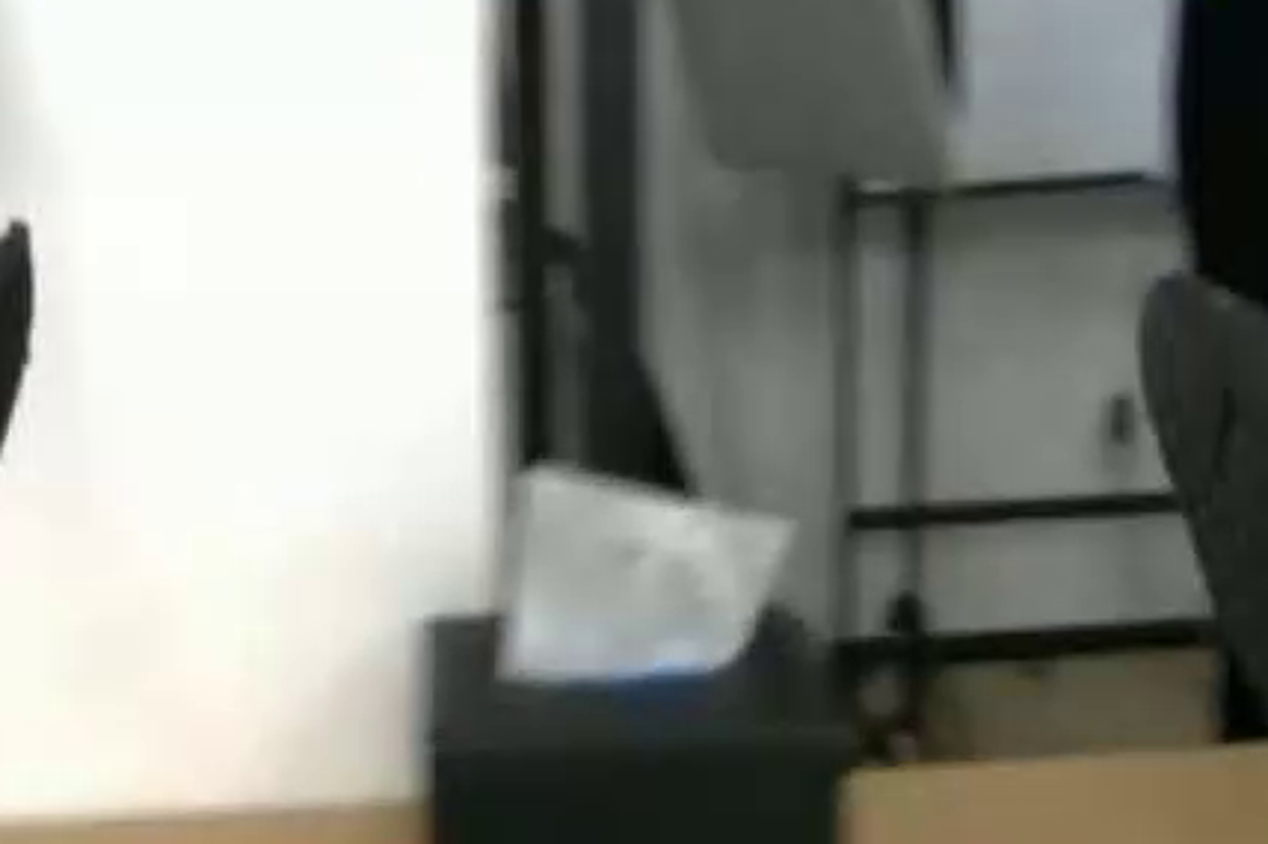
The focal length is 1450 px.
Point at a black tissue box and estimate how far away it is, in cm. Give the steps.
Position in the image: (623, 815)
Endpoints: (429, 795), (841, 784)
Apparent size = √((841 - 429)² + (795 - 784)²) = 412 px
Actual size ≈ 19.2 cm
Distance from the camera = focal length × actual size / apparent size = 1450 × 19.2 / 412 = 67.6 cm
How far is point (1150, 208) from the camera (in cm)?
295.0
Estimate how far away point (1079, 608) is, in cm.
306.8
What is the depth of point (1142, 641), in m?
3.081
